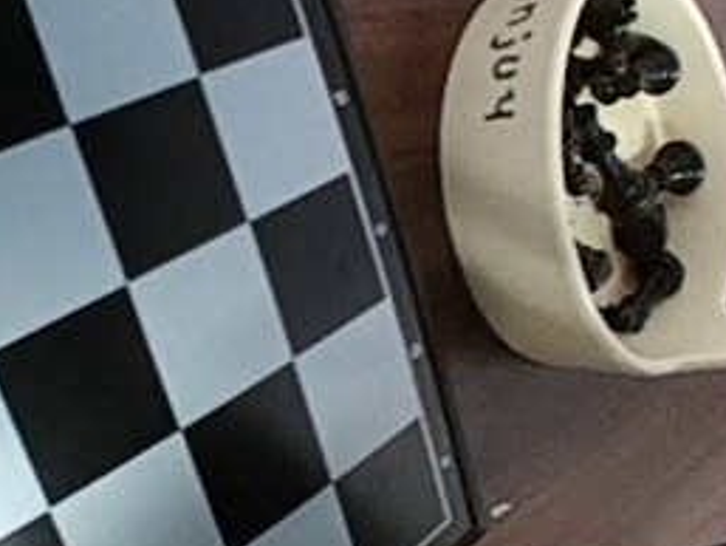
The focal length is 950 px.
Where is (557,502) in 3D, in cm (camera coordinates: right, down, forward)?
(6.6, 7.6, 30.9)

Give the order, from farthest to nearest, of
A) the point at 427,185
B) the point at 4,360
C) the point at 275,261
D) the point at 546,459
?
the point at 546,459, the point at 427,185, the point at 275,261, the point at 4,360

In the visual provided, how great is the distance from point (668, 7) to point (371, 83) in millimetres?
121

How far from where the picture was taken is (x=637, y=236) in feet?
0.995

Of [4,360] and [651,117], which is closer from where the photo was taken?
[4,360]

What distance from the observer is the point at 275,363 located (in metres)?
0.200

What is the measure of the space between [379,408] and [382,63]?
90 mm

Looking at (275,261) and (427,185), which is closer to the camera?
(275,261)

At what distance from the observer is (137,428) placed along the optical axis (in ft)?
0.578

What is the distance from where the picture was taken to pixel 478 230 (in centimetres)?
25.8

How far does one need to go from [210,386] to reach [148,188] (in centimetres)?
4.2

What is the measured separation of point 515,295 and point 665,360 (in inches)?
2.33

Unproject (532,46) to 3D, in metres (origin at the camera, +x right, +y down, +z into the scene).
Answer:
(0.046, -0.059, 0.246)

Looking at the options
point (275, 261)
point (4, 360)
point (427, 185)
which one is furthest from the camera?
point (427, 185)

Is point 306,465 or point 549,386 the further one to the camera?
point 549,386

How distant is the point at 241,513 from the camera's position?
0.638 feet

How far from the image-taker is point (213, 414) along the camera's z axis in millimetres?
189

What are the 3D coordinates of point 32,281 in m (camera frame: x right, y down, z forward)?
(-0.058, 0.002, 0.161)

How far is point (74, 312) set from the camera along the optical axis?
0.166 metres

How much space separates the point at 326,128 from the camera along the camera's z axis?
0.210 meters

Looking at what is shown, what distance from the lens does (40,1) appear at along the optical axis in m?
0.161

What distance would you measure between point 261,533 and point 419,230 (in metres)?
0.097

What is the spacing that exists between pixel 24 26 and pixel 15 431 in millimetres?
73
